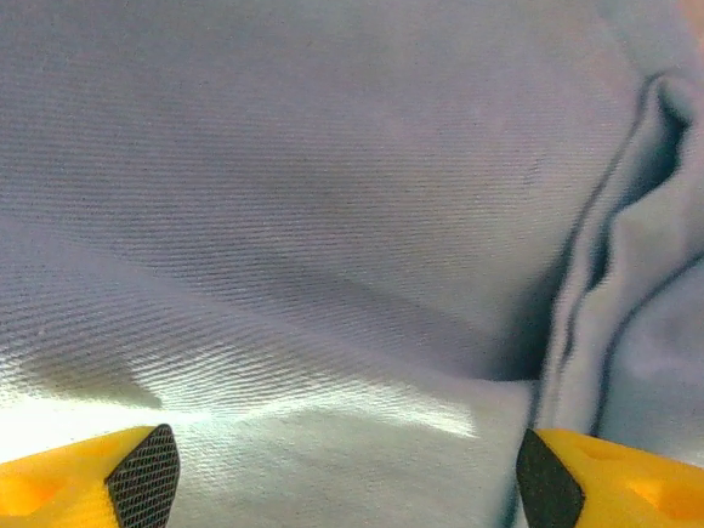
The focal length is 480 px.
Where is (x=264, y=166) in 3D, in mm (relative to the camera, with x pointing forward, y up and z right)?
(126, 26, -23)

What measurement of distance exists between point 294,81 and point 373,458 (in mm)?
107

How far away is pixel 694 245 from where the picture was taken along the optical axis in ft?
0.70

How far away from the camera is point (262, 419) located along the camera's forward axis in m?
0.12

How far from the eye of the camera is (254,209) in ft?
0.41

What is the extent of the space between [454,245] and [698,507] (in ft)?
0.34

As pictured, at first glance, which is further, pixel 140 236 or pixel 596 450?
pixel 140 236

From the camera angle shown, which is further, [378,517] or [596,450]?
[378,517]

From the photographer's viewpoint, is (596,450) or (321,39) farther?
(321,39)

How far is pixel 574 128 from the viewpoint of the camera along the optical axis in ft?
0.60

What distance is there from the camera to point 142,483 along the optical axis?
78 mm

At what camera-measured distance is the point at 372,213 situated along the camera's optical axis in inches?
5.71

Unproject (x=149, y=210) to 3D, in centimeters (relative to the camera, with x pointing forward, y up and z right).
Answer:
(11.3, 1.3, -4.8)

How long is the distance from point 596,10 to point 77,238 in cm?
19.7

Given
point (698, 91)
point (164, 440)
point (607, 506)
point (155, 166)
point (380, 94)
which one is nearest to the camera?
point (607, 506)

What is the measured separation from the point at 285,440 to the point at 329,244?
0.182ft

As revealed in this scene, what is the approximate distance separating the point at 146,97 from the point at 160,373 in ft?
0.21

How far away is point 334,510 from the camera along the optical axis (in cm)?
13.6

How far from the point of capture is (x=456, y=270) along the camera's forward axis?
165 mm

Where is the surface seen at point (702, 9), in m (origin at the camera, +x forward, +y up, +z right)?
(0.221, 0.116, 0.160)

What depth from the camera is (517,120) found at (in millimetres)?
170

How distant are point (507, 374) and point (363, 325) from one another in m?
0.07

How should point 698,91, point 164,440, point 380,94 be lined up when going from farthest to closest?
point 698,91
point 380,94
point 164,440
